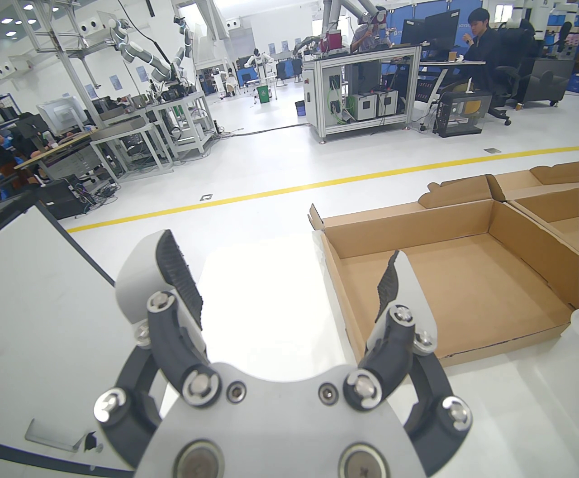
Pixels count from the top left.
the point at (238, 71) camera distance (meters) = 6.4
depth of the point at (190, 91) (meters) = 3.4
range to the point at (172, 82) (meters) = 3.1
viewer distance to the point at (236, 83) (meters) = 6.7
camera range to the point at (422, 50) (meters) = 2.4
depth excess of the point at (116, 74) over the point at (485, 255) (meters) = 4.6
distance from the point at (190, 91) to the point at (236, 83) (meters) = 4.2
